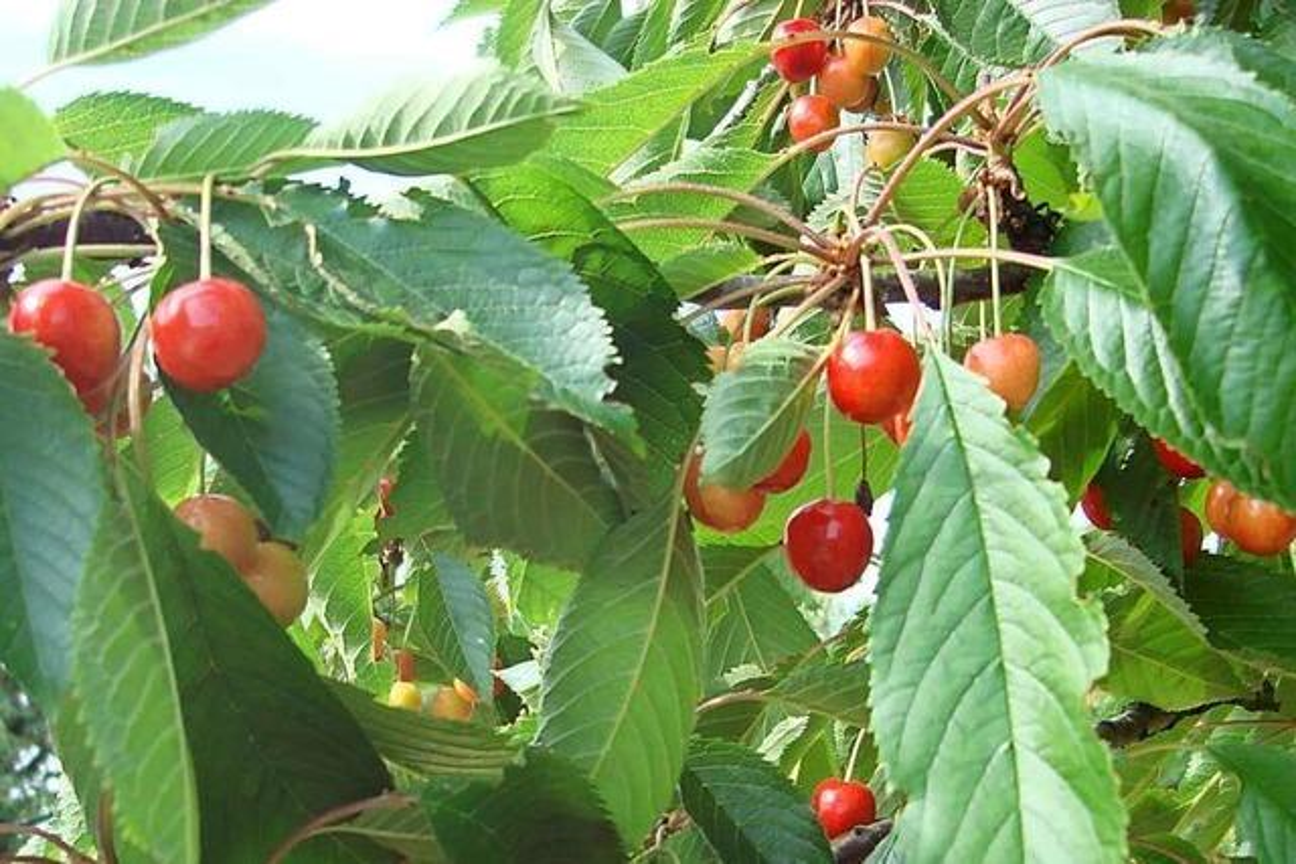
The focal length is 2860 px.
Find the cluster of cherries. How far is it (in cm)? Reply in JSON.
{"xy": [863, 401], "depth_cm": 60.5}
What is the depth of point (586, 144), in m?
0.798
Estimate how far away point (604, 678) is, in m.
0.604
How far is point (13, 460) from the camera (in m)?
0.493
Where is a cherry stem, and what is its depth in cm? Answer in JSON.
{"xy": [730, 197], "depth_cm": 65.4}
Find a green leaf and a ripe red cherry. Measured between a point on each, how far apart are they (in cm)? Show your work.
Green leaf: at (450, 290), depth ≈ 51.9 cm
Ripe red cherry: at (71, 328), depth ≈ 51.4 cm
Offset in the image plane ≈ 6.8 cm
Depth offset = 51.9 - 51.4 = 0.5 cm
Total distance = √(offset in the image plane² + depth offset²) = √(6.8² + 0.5²) = 6.8 cm
